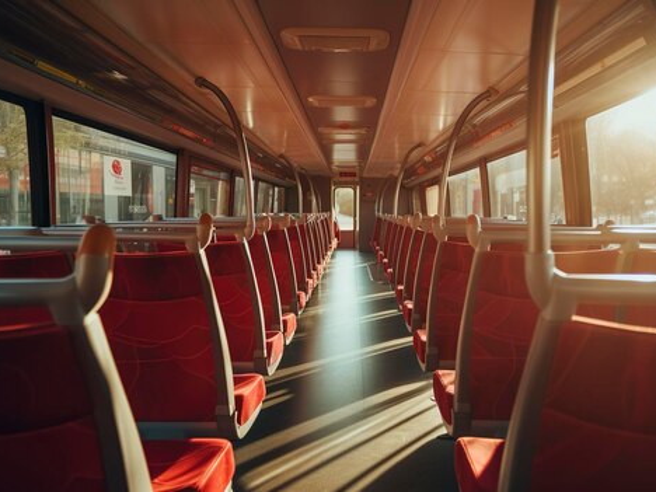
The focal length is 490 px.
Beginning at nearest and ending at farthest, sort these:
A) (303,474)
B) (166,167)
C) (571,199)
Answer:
(303,474)
(571,199)
(166,167)

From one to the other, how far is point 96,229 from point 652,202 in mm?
3422

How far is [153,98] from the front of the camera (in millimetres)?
4323

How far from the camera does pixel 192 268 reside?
1.59 m

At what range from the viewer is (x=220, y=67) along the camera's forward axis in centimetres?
411

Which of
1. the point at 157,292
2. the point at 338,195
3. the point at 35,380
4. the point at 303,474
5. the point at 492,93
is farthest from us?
the point at 338,195

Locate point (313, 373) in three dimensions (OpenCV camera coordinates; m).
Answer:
(-0.10, 0.92, 3.59)

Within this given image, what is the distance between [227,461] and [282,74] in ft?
12.4

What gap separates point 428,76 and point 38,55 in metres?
2.85

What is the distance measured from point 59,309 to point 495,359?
1490 millimetres

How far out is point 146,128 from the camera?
4.74m

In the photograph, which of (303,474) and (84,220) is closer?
(303,474)

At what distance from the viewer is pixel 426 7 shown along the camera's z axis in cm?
286

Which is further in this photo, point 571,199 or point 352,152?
point 352,152

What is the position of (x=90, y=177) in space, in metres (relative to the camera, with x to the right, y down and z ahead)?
(-1.86, -0.54, 4.03)

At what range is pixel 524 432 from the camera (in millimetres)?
772

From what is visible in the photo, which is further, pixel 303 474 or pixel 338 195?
pixel 338 195

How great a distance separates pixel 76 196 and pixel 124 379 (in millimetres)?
2546

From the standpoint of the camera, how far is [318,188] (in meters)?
15.5

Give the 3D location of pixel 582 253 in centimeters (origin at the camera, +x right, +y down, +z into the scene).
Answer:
(83, 2, 154)

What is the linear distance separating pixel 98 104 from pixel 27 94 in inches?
25.6

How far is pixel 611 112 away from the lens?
3.69 m

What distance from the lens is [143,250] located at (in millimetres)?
4099
